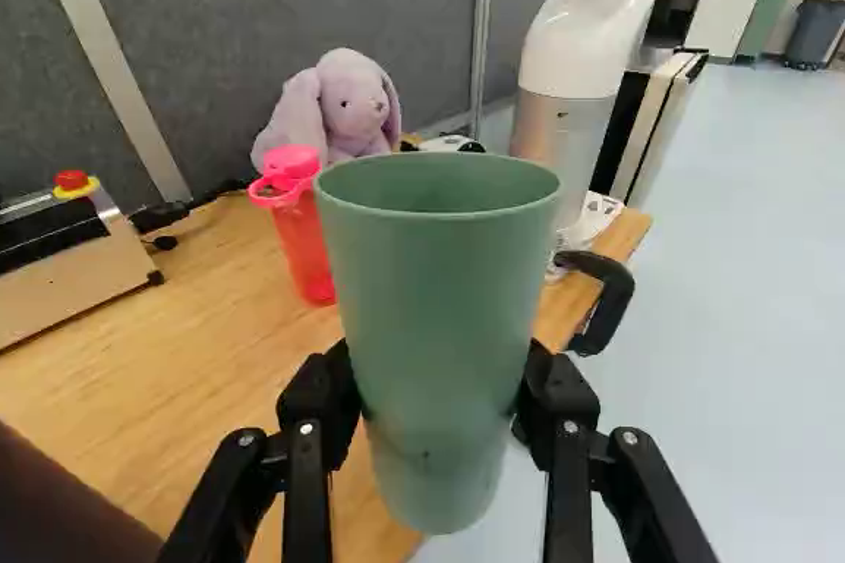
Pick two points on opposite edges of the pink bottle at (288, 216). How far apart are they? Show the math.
Physical size ≈ 14.3 cm
Opposite edges: (280, 147), (296, 284)
Size in pixels = √((296 - 280)² + (284 - 147)²) = 138 px
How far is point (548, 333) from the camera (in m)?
0.374
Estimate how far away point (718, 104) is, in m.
3.415
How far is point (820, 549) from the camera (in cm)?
74.1
